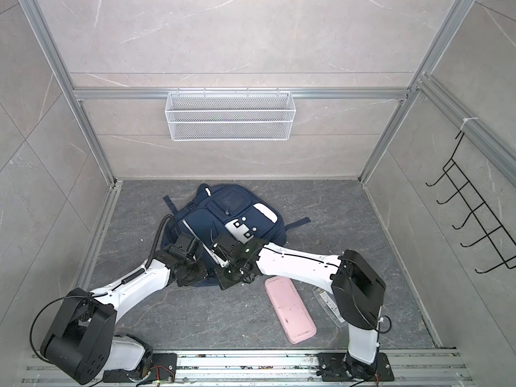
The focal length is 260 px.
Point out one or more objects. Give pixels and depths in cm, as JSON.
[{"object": "white wire mesh basket", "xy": [271, 117], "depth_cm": 90.6}]
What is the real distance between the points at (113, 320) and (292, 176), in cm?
102.9
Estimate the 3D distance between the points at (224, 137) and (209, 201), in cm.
26.3
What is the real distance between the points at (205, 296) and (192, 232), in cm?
22.9
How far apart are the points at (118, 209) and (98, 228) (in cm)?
11.7
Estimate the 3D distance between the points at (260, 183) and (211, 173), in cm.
23.6
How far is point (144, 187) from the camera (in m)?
1.212
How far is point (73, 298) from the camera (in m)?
0.446
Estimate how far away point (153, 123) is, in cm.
104.2
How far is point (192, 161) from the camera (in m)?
1.195
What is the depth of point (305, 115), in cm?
101.8
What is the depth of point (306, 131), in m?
1.075
